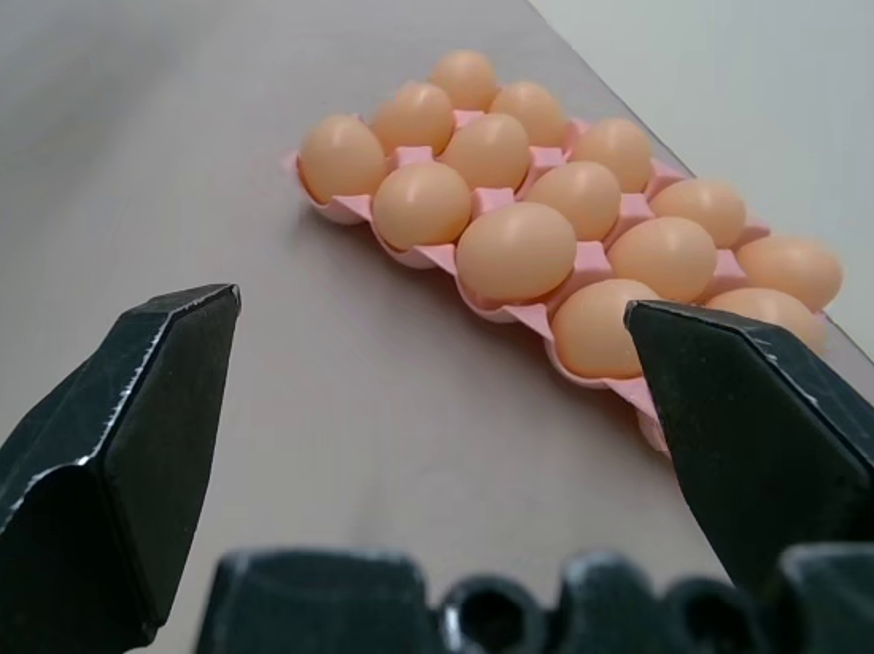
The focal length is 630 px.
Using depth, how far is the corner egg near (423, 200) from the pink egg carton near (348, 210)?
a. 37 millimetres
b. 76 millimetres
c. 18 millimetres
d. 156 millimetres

a. 37 millimetres

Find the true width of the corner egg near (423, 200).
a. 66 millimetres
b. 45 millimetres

b. 45 millimetres

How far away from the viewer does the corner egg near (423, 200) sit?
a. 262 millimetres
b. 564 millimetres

a. 262 millimetres

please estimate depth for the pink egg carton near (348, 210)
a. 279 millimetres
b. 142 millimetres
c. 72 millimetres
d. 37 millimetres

a. 279 millimetres

